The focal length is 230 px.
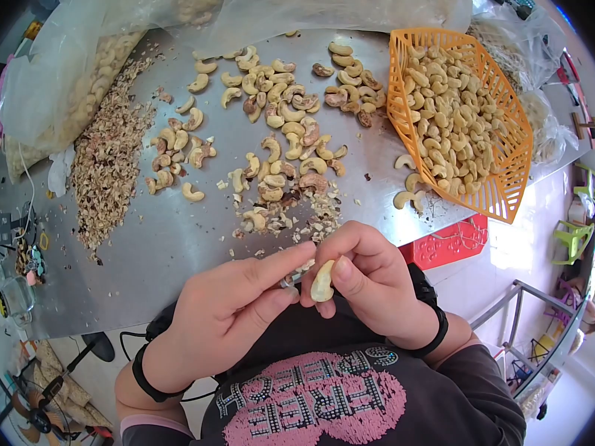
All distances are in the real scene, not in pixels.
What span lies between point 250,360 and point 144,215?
0.222 metres

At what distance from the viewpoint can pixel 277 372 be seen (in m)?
0.201

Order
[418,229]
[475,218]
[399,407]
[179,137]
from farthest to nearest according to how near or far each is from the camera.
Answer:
1. [475,218]
2. [418,229]
3. [179,137]
4. [399,407]

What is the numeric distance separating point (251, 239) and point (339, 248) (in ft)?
0.378

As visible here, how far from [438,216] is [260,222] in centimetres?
21.0

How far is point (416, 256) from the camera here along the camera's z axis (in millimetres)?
480

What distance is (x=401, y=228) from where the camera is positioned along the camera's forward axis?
24.1cm

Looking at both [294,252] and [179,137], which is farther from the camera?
[179,137]

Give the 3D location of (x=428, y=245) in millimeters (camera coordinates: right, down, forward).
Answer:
(310, 50, 476)

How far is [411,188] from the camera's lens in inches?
9.09

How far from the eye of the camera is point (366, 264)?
157 mm

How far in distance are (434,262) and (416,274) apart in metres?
0.319

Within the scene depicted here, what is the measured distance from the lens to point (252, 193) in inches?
8.97

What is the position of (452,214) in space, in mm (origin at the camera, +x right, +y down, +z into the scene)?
(198, -13, 244)

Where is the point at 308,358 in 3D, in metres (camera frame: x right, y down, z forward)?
(0.013, 0.148, 0.219)

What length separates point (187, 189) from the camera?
21.3cm

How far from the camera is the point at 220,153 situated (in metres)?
0.222

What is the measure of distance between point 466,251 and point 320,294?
22.11 inches

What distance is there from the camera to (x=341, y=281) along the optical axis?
135mm

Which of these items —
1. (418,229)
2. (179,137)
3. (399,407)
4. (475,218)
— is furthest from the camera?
(475,218)

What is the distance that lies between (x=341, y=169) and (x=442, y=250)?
42.3 centimetres

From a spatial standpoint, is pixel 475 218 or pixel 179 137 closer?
pixel 179 137
